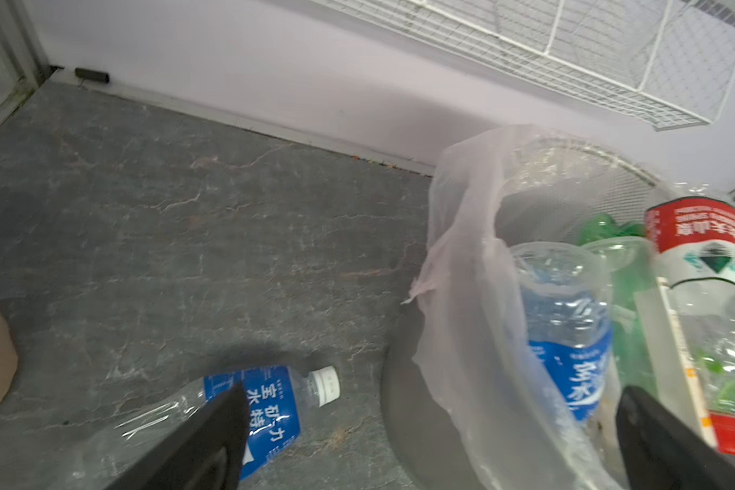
Query: Viewing the camera frame correctly, on which side of the gripper is the red cap near 733,431, left or right?
Result: right
Query: Between saying the red cap near 733,431 is on the photo's right and saying it is on the photo's left, which is the mistake, the first or the second?
Result: the second
